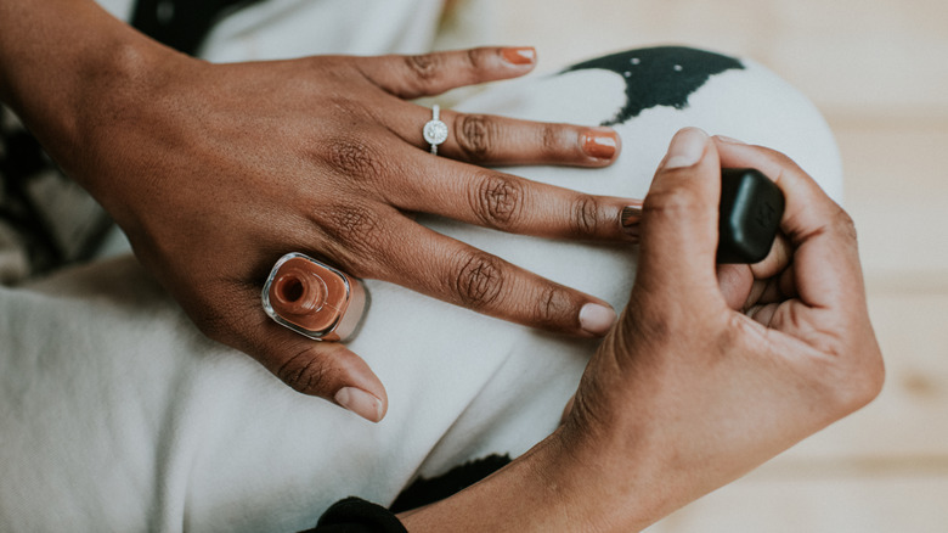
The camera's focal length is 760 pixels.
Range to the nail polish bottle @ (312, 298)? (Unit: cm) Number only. 21.5
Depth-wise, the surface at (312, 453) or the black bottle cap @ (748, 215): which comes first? black bottle cap @ (748, 215)
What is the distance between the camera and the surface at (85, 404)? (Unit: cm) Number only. 23.0
